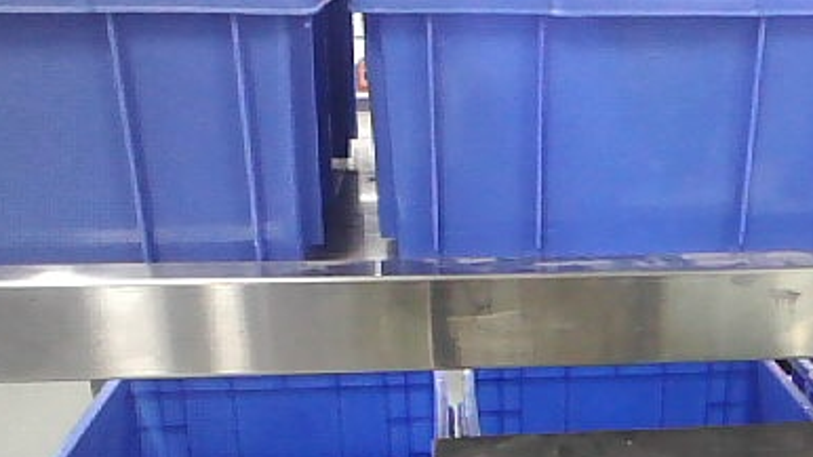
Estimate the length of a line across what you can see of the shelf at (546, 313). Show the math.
True span ≈ 5.9 cm
Edge pixels: (546, 272), (548, 365)
Span in pixels = √((548 - 546)² + (365 - 272)²) = 93 px
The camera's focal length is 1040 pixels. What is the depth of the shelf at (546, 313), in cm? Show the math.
Distance from the camera = focal length · true span / span in pixels = 1040 · 5.9 / 93 = 66.0 cm
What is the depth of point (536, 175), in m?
0.651
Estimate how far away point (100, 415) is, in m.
1.268
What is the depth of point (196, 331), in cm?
60.3
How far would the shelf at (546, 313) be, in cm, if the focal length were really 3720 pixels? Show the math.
Distance from the camera = focal length · true span / span in pixels = 3720 · 5.9 / 93 = 236.0 cm
